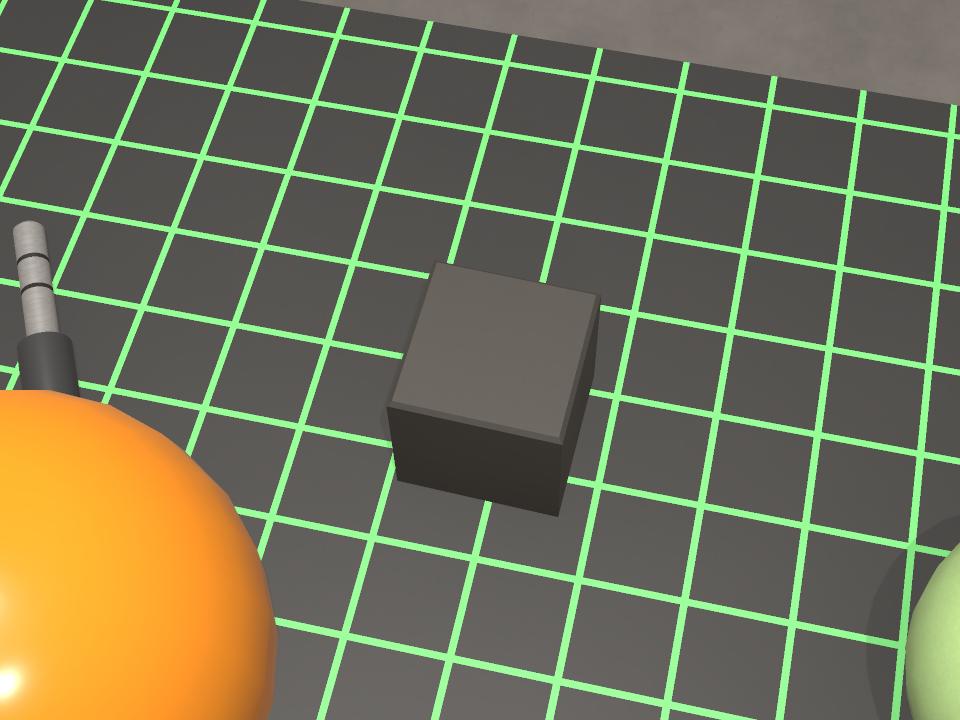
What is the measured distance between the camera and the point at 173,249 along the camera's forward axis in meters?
0.327

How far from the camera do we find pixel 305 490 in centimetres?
29.8

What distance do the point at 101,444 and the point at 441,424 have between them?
0.066 metres

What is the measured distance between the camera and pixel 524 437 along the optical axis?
0.269 meters

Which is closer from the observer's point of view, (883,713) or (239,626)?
(239,626)

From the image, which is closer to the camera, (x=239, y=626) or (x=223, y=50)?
(x=239, y=626)

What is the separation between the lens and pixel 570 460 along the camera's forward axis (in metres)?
0.294

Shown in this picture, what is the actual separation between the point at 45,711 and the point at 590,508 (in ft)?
0.397

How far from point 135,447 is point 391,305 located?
0.317 ft

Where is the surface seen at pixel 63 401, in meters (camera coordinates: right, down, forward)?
(-0.063, 0.006, 0.236)

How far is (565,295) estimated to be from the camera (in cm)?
28.2

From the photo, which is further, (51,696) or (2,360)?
(2,360)

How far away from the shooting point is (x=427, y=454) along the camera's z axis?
0.934 feet

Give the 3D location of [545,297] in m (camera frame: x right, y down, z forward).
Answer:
(0.012, -0.011, 0.282)

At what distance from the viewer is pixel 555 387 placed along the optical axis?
273mm

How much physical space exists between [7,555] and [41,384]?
94 mm

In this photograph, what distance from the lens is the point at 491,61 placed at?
1.153ft
